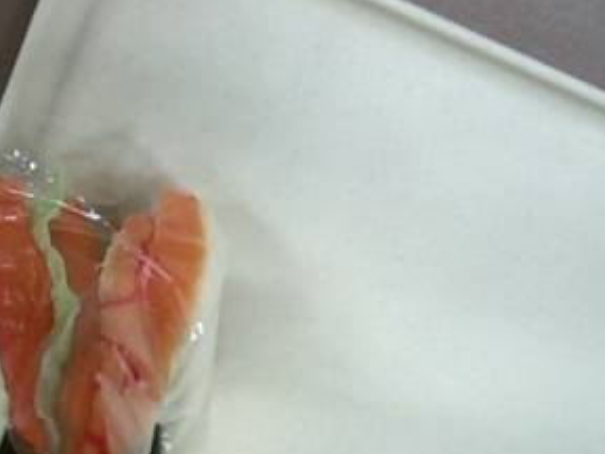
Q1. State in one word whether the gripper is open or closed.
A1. Open

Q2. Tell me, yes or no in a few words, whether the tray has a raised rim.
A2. Yes, it does.

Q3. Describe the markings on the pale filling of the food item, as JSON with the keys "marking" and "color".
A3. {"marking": "streaks", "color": "pinkish red"}

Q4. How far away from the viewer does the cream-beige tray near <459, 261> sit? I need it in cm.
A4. 22

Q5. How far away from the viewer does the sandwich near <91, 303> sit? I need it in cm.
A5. 16

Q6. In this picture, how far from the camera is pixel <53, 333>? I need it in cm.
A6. 15

